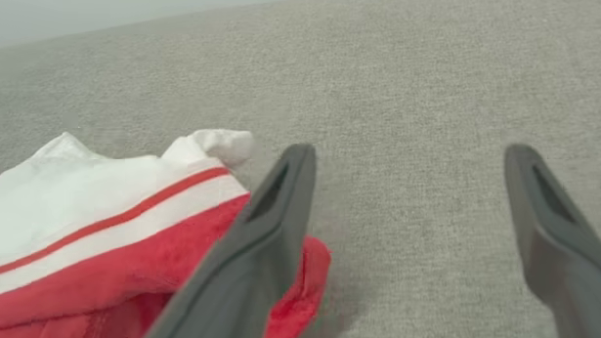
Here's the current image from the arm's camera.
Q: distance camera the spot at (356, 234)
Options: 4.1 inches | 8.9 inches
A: 8.9 inches
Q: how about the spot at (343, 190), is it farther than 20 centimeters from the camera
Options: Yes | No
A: Yes
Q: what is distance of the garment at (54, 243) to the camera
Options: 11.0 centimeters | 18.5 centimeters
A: 18.5 centimeters
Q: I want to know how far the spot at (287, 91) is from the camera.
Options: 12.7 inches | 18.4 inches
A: 12.7 inches
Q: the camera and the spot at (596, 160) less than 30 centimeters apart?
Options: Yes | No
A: Yes
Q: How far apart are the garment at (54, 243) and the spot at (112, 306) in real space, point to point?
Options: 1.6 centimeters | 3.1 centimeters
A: 3.1 centimeters
